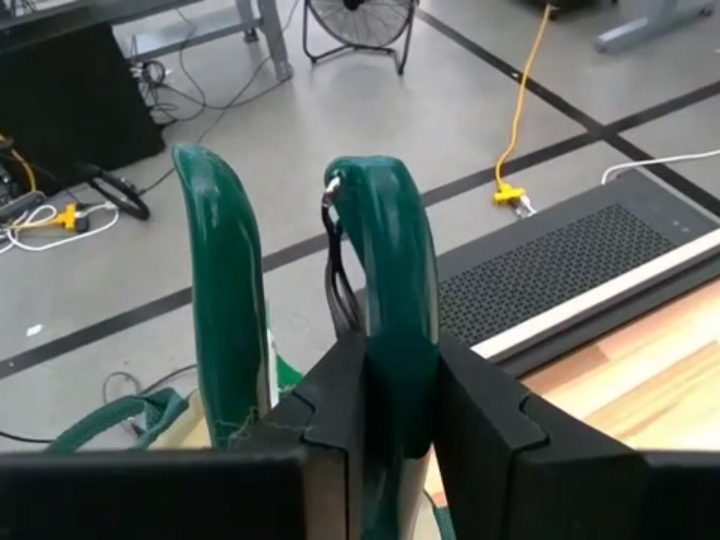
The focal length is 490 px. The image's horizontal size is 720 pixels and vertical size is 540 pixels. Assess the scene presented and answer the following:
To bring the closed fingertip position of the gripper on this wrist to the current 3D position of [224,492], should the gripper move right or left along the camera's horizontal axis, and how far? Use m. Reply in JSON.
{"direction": "left", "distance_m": 0.019}

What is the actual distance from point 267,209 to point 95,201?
2.479ft

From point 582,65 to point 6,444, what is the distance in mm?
2712

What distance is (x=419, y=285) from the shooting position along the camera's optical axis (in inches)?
3.34

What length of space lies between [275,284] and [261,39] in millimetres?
1836

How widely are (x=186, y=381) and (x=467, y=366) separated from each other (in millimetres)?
1431

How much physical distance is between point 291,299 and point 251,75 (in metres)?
1.543

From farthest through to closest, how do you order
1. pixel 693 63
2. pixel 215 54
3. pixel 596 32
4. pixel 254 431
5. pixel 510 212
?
pixel 215 54 > pixel 596 32 > pixel 693 63 > pixel 510 212 > pixel 254 431

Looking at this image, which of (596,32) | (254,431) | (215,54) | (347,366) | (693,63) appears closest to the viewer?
(254,431)

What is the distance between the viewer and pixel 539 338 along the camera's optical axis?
0.363 m

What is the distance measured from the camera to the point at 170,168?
6.864 ft

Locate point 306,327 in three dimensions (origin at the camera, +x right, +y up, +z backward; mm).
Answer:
(-163, -176, -1475)

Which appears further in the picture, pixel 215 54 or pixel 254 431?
pixel 215 54

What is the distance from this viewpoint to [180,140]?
7.362 feet

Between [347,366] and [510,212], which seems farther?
[510,212]

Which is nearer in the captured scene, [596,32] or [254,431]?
[254,431]

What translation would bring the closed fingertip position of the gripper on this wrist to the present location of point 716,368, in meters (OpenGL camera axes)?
(0.248, -0.051, -0.239)

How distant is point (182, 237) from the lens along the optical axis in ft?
5.883

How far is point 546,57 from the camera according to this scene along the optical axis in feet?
7.945

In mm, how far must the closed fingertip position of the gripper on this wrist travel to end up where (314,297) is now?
1451

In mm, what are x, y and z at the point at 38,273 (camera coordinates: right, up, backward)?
(-1182, -14, -1752)

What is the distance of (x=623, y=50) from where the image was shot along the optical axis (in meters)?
2.384

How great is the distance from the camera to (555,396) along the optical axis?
0.347 metres

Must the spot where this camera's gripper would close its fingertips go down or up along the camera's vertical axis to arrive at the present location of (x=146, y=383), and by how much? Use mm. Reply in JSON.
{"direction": "down", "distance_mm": 310}

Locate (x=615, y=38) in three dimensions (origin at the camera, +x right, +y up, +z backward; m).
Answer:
(1.242, 1.126, -2.367)

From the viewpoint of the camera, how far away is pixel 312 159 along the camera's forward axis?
6.712 feet

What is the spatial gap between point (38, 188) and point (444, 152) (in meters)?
1.700
